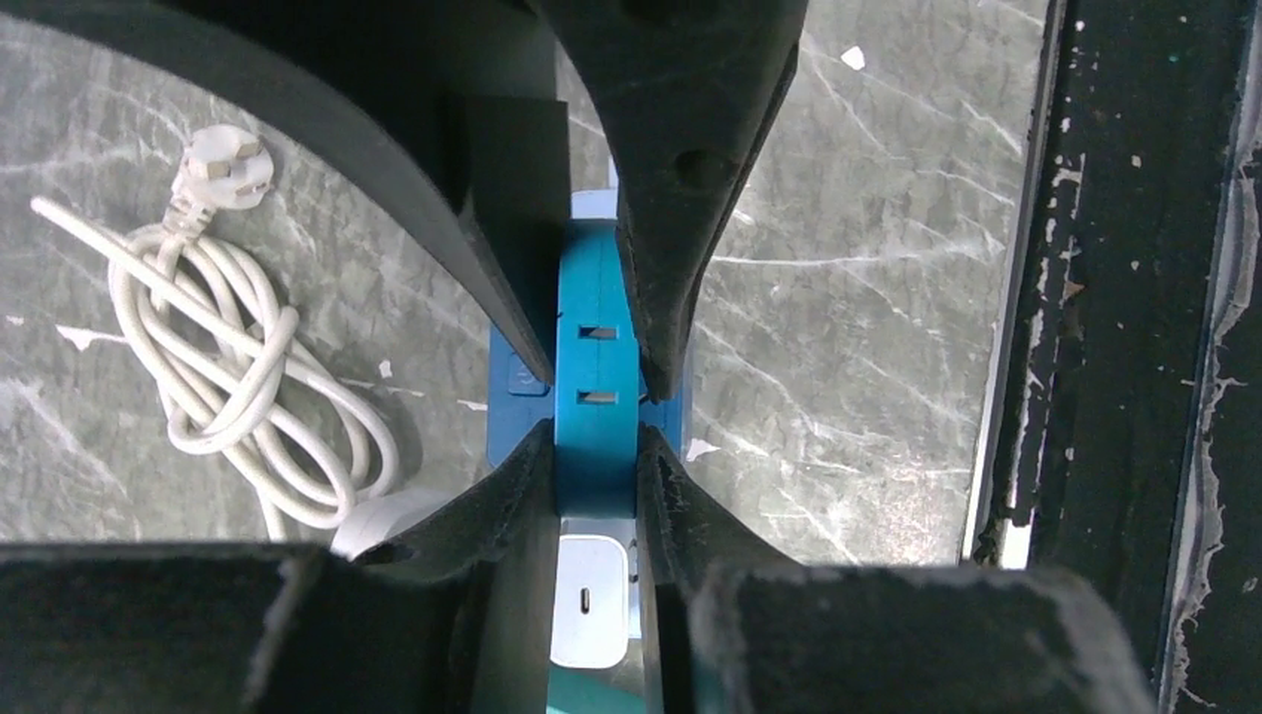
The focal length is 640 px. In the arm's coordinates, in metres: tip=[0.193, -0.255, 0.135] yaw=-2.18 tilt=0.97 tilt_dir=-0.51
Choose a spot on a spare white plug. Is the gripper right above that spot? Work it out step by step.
Spare white plug: pixel (220, 161)
Spot straight below the gripper: (657, 426)
Offset right in the image ≈ -0.180 m
Offset up in the image ≈ 0.109 m
Image right, in the arm's axes = (cos(yaw), sin(yaw)) = (cos(-2.18), sin(-2.18)) = (-0.572, -0.820)
Image up, in the arm's axes = (-sin(yaw), cos(yaw)) = (0.820, -0.572)
Move = offset right × image right + offset up × image up = -0.180 × (-0.572, -0.820) + 0.109 × (0.820, -0.572) = (0.192, 0.085) m
New position = tip + move = (0.193, -0.255) + (0.192, 0.085) = (0.385, -0.170) m
Distance to move = √(0.192² + 0.085²) = 0.210 m
Lined up (within 0.02 m)? 0.210 ≥ 0.02, so no
